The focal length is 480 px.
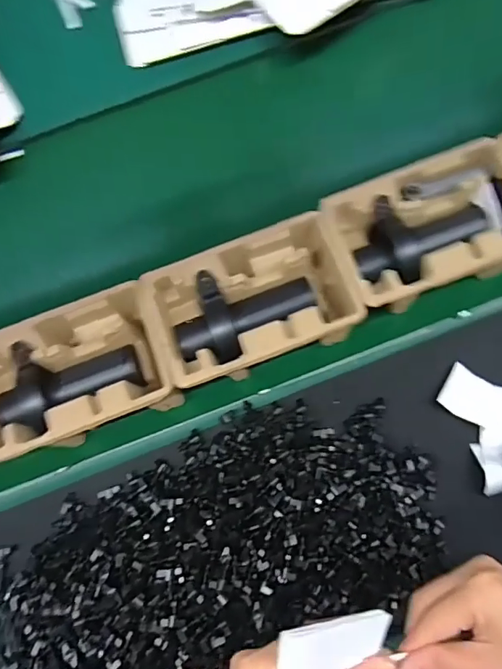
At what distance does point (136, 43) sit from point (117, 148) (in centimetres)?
17.5

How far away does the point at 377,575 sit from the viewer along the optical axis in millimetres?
500

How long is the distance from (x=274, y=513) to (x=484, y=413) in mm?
281

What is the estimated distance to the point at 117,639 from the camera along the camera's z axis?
0.496m

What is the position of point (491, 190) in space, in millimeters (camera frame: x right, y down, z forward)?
(282, -165, 559)

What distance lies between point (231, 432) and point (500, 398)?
336 millimetres

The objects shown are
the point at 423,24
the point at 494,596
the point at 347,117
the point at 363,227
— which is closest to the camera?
the point at 494,596

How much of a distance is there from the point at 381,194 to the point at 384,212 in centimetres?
2.0

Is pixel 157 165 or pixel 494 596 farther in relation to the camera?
pixel 157 165

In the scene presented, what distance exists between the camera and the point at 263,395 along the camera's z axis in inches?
24.28

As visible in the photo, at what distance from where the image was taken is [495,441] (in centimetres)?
53.9

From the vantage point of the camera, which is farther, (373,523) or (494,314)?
(494,314)

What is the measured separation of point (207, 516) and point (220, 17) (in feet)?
2.466

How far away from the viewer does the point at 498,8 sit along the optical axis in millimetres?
818

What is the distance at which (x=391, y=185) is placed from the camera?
57.1cm

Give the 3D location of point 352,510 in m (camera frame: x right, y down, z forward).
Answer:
(0.116, 0.202, 0.524)

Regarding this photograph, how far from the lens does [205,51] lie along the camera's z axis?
818 mm

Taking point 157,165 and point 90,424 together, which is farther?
point 157,165

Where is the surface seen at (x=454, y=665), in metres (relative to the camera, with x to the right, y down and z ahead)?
(0.117, 0.191, 0.253)

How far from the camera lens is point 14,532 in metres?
0.596

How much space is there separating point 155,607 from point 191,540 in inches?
2.99

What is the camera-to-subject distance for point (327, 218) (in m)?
0.570

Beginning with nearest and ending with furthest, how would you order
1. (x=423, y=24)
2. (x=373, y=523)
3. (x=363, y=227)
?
(x=373, y=523), (x=363, y=227), (x=423, y=24)
